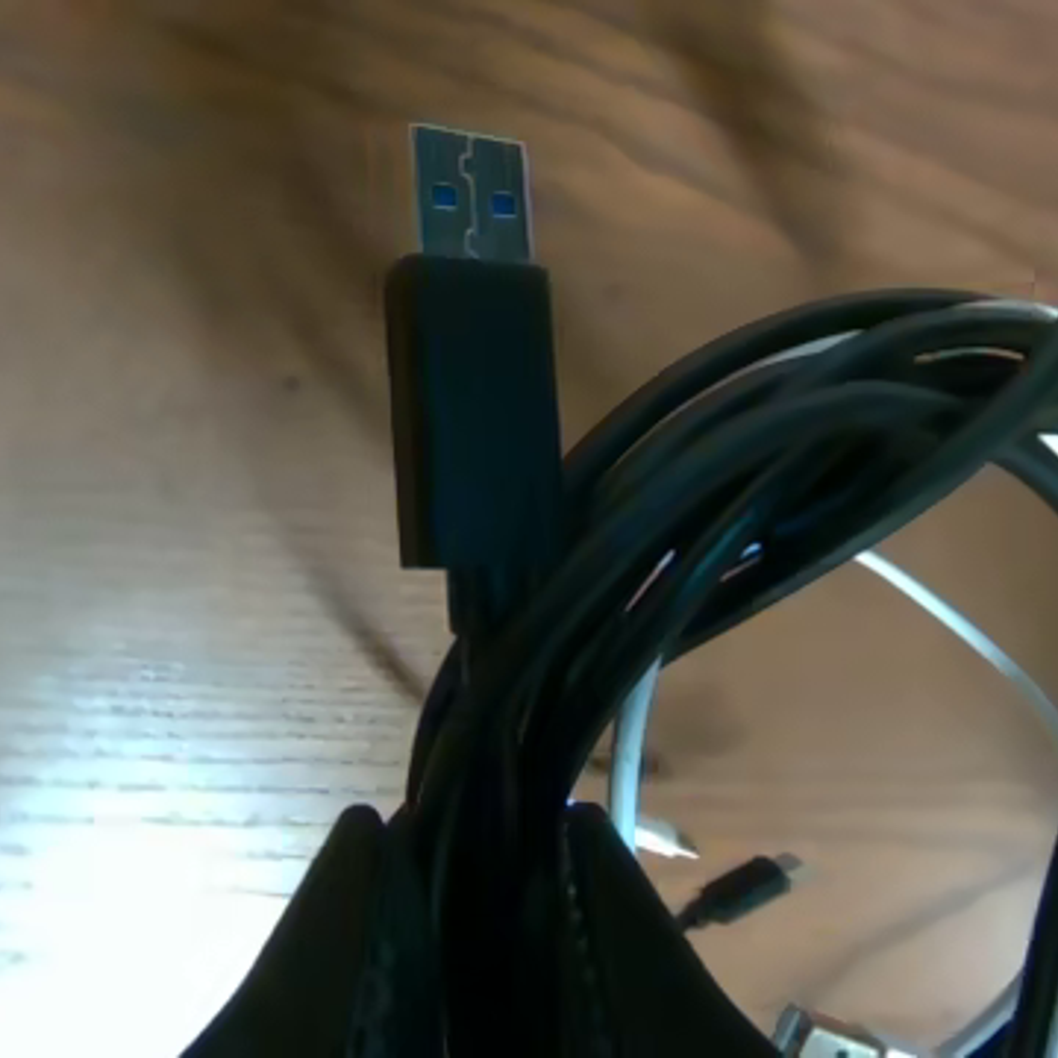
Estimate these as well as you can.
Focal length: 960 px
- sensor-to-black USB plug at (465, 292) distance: 10 cm
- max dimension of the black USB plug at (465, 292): 5 cm
